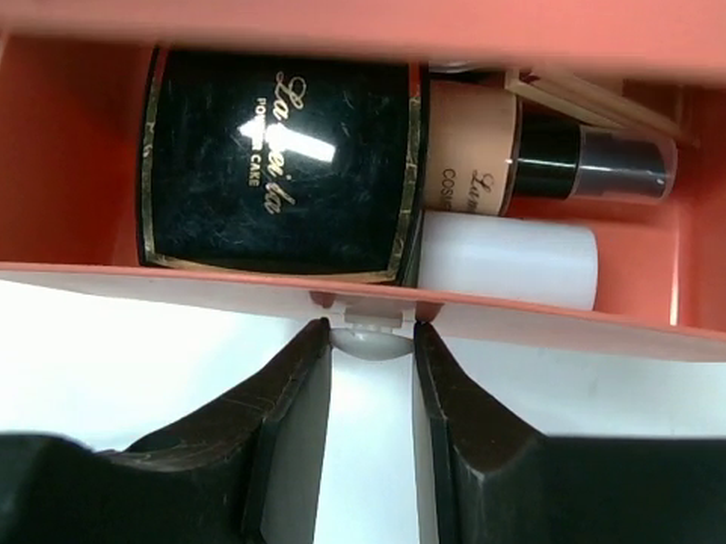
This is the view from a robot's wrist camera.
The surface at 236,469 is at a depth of 65 mm.
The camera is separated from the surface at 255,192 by 131 mm.
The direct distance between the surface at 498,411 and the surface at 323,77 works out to 84 mm.
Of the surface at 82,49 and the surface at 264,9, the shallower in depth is the surface at 264,9.
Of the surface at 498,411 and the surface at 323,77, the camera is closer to the surface at 498,411.
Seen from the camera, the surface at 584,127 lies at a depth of 153 mm.
